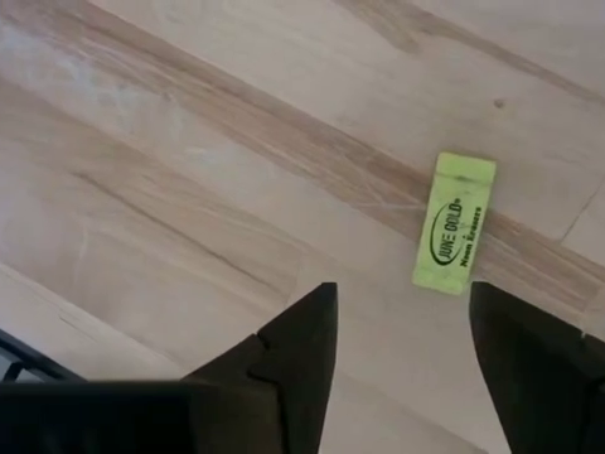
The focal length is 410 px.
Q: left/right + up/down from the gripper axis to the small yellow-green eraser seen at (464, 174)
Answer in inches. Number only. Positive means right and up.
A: (0.9, 1.0)
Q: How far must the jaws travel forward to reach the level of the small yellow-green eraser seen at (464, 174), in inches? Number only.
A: 1.6
